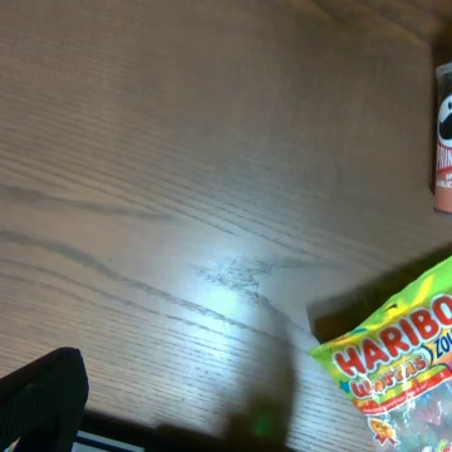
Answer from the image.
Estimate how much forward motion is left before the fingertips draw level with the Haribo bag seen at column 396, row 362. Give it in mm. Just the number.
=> 173
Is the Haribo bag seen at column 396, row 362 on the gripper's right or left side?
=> right
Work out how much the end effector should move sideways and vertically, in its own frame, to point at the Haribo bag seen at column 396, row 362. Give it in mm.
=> right 102, down 168
